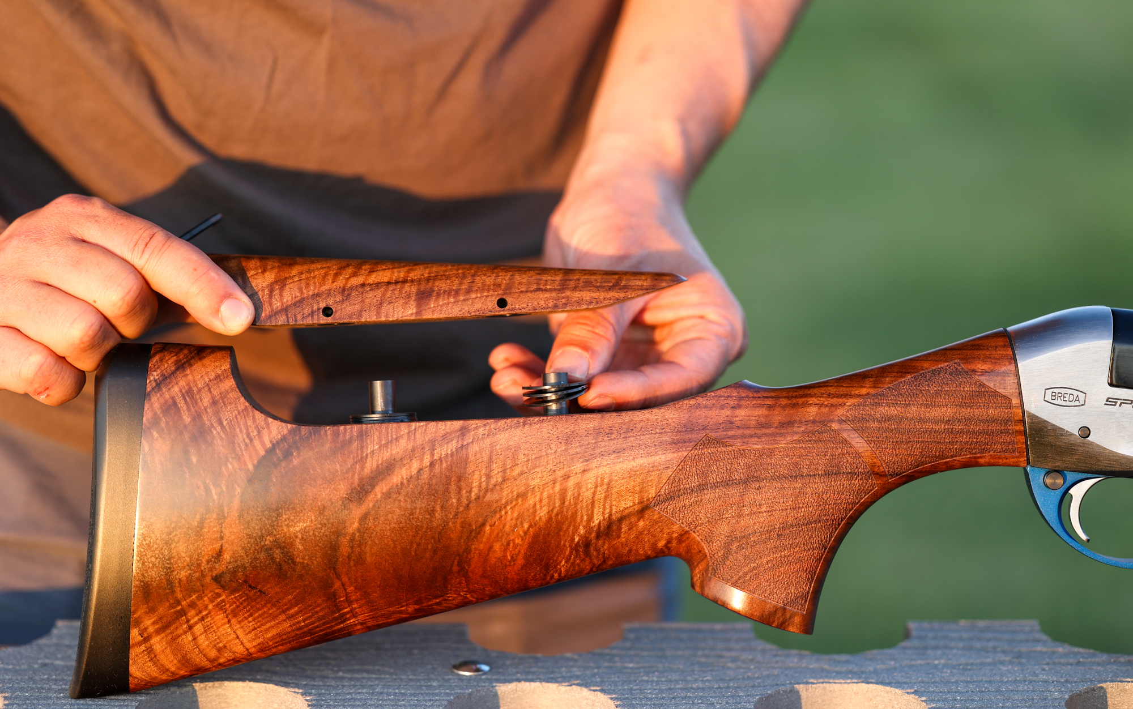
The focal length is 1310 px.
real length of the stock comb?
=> Roughly 17.0 cm
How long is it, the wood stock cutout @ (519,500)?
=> Roughly 35.1 cm
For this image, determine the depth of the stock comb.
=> Roughly 48.3 cm
